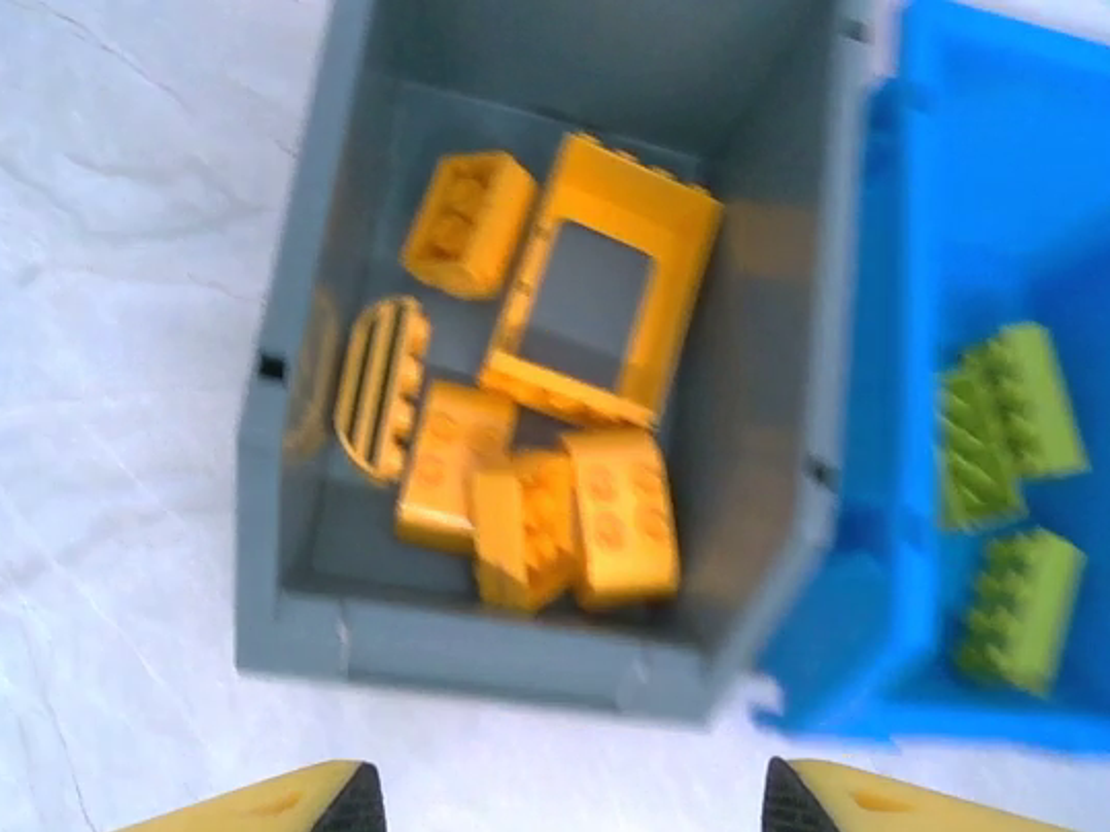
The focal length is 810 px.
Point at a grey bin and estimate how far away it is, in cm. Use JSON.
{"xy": [736, 93], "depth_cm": 30.4}
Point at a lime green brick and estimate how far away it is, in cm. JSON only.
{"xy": [1024, 592], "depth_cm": 32.1}
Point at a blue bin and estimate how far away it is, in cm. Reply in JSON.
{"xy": [1053, 176], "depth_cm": 31.4}
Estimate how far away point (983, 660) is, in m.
0.324
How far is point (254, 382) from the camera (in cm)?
18.7
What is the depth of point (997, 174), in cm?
31.8
